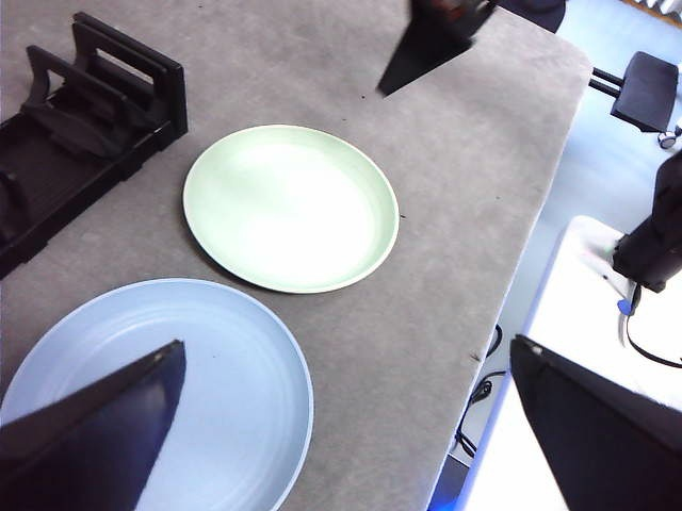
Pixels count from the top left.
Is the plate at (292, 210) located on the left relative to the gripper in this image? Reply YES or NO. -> YES
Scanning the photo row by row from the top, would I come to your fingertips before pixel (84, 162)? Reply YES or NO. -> NO
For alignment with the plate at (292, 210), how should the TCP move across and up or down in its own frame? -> left: 56 millimetres and down: 52 millimetres
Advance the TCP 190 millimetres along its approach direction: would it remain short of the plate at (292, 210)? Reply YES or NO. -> YES
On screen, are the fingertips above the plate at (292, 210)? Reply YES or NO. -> NO
